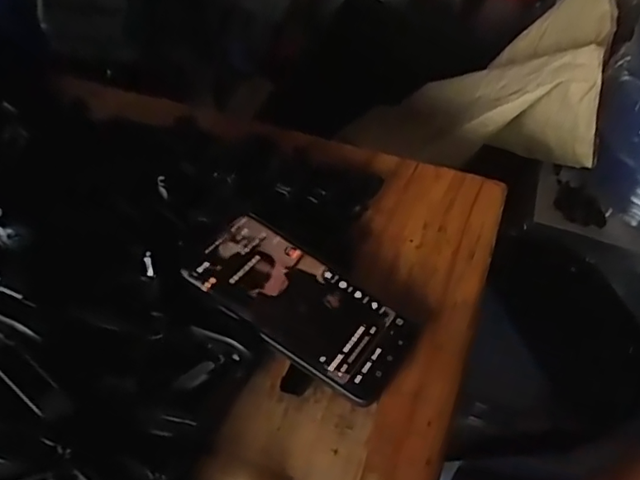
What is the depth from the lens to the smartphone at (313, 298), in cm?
39.0
